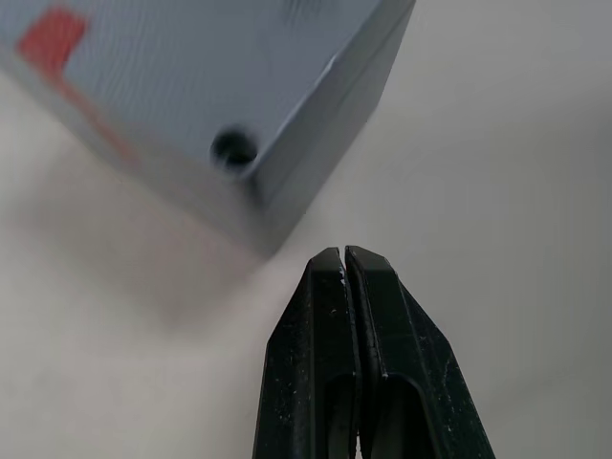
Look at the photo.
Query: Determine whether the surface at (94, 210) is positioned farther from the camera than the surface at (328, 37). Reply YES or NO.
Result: YES
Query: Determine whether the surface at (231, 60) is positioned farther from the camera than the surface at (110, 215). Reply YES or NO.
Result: NO
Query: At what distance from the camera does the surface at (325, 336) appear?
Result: 6.4 cm
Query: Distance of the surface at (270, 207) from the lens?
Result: 7.4 cm
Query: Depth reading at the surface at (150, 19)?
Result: 6.8 cm
